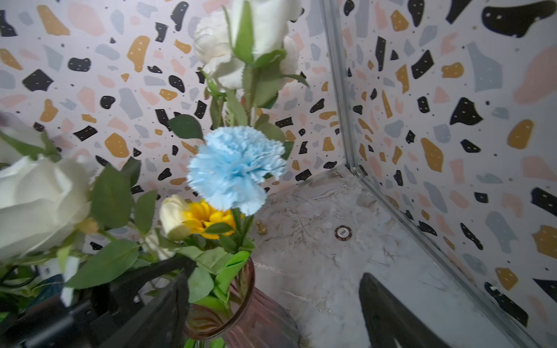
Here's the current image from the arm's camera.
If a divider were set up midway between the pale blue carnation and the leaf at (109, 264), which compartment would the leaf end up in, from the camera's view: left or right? left
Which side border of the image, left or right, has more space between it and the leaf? right
